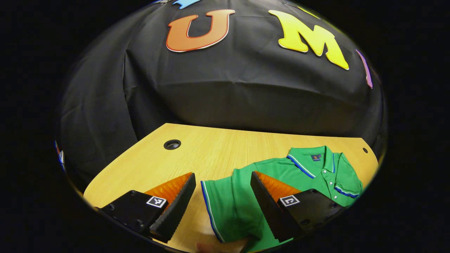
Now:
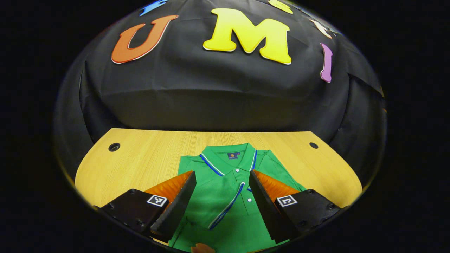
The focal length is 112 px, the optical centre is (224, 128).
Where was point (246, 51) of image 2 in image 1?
[317, 54]
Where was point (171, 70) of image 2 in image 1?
[250, 63]
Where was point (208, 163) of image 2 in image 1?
[298, 166]
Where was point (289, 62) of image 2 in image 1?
[347, 68]
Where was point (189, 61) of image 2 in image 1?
[268, 56]
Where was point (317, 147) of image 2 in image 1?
[367, 152]
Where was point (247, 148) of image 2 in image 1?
[326, 150]
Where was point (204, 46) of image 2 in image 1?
[280, 43]
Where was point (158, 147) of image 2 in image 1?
[236, 147]
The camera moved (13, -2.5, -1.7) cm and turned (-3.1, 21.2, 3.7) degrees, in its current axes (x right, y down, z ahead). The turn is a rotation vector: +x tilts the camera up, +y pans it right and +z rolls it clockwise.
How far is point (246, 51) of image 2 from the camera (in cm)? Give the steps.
Match in image 1: (317, 54)
Lens distortion: too large to triangulate
Depth ≈ 28.6 cm
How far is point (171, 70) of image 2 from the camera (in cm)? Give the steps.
Match in image 1: (250, 63)
Lens distortion: too large to triangulate
Depth ≈ 29.0 cm
